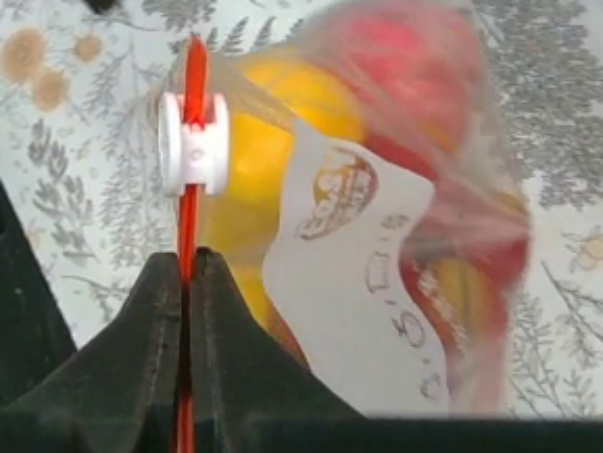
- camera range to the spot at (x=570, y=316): 0.41 m
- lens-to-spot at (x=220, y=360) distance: 0.09 m
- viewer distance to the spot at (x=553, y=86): 0.43 m
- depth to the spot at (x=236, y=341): 0.10 m
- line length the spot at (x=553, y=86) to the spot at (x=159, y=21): 0.24 m
